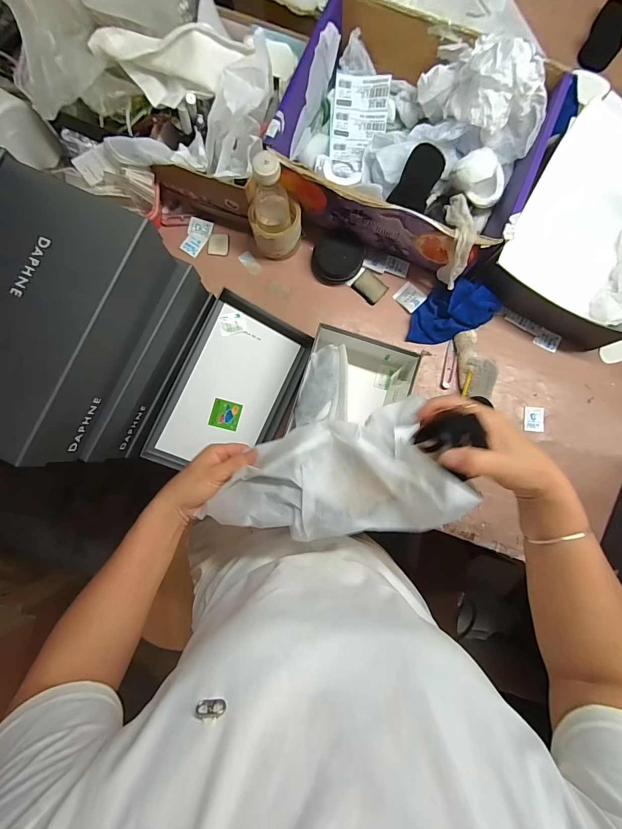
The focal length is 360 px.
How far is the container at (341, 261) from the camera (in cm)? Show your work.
Edges: (337, 229), (337, 285)
Real span ≈ 10.5 cm
Span in the image = 285 - 229 = 56 px
Depth = focal length × real span / span in the image = 360 × 10.5 / 56 = 67.5 cm
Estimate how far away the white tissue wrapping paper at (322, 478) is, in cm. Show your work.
Edges: (202, 518), (433, 458)
Real span ≈ 26.9 cm
Span in the image = √((433 - 202)² + (518 - 458)²) = 239 px
Depth = focal length × real span / span in the image = 360 × 26.9 / 239 = 40.5 cm
